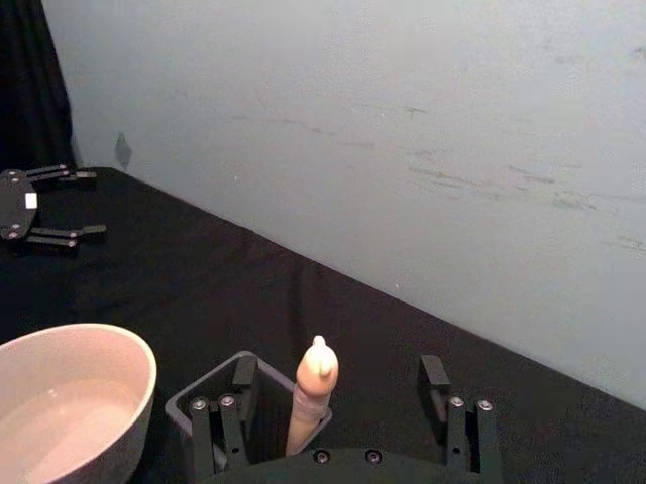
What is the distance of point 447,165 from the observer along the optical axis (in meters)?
0.403

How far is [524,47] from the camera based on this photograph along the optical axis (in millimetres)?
328

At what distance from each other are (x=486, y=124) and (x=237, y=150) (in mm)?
357

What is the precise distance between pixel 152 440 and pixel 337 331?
0.669 feet

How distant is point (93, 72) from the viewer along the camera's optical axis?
76.5 cm

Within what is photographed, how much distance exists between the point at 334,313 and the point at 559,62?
12.63 inches

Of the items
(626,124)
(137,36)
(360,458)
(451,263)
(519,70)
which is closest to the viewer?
(360,458)

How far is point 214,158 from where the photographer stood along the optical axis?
631mm

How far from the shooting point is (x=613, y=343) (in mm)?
365

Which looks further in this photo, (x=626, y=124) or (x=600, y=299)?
(x=600, y=299)

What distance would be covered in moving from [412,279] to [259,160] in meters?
0.271

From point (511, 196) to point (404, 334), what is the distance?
0.588ft

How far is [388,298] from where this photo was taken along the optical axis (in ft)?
1.585

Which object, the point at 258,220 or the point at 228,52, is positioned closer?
the point at 228,52

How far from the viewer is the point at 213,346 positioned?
402 mm

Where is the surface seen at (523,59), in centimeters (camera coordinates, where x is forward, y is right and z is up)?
(33.1, 17.1, 15.4)

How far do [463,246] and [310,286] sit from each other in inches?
7.41

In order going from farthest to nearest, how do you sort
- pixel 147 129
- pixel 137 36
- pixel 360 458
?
1. pixel 147 129
2. pixel 137 36
3. pixel 360 458

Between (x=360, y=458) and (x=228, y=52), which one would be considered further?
(x=228, y=52)

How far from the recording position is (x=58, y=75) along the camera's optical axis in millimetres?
843

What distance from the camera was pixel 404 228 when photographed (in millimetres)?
461

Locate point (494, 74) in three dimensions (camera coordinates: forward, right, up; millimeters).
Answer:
(348, 153, 149)

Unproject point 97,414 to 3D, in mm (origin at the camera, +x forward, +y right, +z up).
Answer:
(305, -173, -134)
